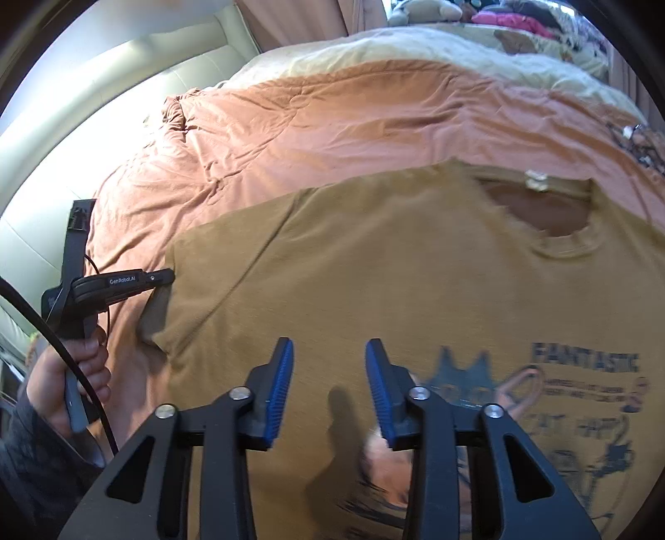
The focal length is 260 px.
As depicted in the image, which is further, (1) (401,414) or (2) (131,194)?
(2) (131,194)

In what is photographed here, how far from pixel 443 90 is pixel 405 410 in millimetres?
624

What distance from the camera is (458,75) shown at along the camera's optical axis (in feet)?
1.374

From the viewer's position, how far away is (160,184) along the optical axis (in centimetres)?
42.5

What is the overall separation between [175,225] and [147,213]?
88 mm

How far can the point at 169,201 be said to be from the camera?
403mm

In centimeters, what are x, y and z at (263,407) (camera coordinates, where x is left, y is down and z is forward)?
(2.1, 4.0, 7.6)

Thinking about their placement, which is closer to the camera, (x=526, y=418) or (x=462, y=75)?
(x=526, y=418)

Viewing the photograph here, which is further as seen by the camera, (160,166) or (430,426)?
(160,166)

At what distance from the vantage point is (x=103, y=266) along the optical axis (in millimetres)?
371

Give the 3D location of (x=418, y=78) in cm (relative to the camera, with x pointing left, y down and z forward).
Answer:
(-21.0, -47.2, 44.7)

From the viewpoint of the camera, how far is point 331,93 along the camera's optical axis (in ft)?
1.753

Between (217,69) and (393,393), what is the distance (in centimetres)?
117.4

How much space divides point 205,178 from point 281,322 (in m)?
0.370

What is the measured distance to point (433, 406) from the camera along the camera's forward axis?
2.63 inches

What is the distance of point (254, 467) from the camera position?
164mm

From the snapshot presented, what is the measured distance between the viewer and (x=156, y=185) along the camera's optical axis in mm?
425
